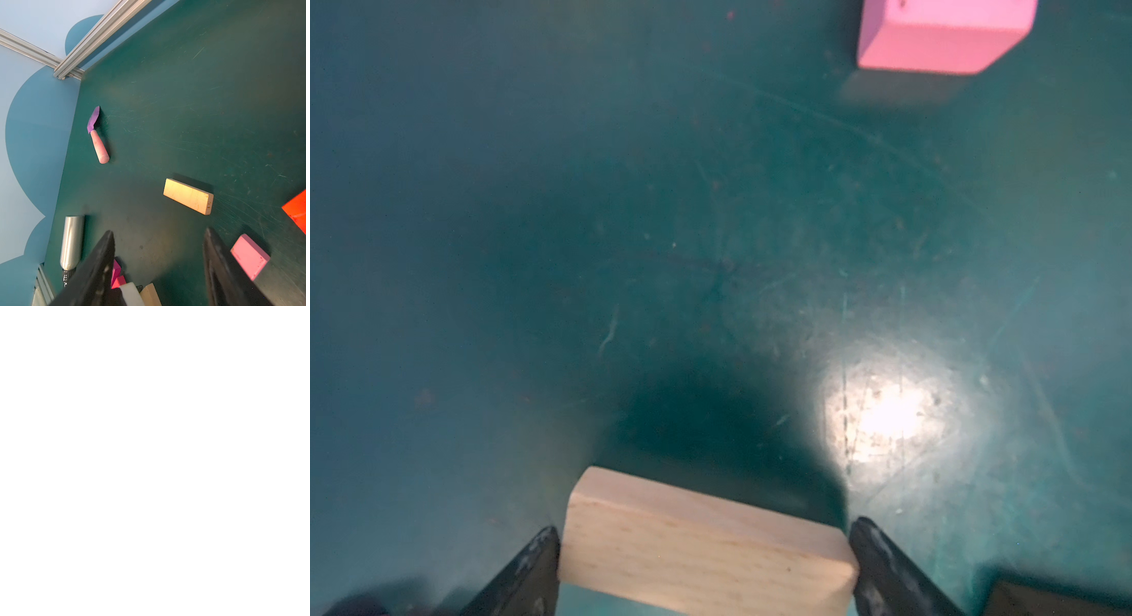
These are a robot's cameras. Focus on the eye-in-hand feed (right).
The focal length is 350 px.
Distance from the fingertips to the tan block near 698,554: 0.5 inches.
